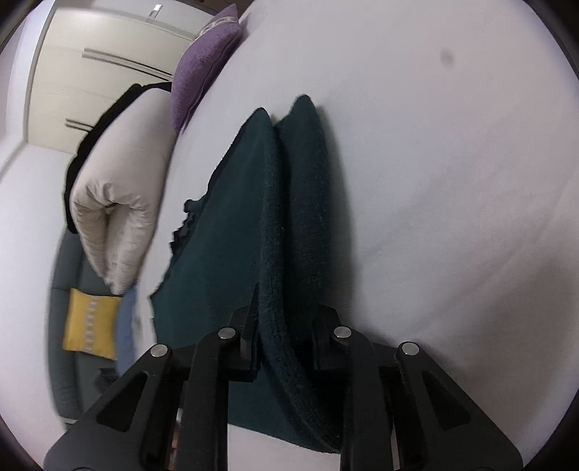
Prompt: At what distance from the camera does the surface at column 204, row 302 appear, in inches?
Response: Roughly 8.1 inches.

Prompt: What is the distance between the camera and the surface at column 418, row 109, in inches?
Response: Roughly 3.5 inches from the viewpoint.

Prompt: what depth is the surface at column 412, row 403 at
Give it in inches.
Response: Approximately 1.8 inches.

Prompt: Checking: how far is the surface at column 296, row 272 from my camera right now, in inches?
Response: 4.2 inches from the camera.

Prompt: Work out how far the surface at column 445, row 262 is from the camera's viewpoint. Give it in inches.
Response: Roughly 3.0 inches.

